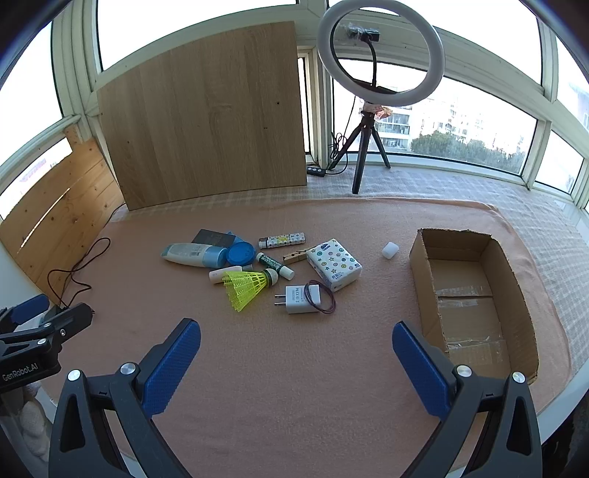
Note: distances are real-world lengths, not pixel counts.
### What distance separates the spot at (253, 431) from the spot at (335, 448)? Reply in plain English.
I get 0.095m.

### depth of the spot at (253, 431)
Reply in plain English.
It's roughly 0.201m from the lens.

### camera to the spot at (275, 95) distance pls
Reply in plain English.
Approximately 0.393m.

### The spot at (325, 324) or the spot at (332, 80): which one is nearer the camera? Reply in plain English.
The spot at (325, 324) is closer.

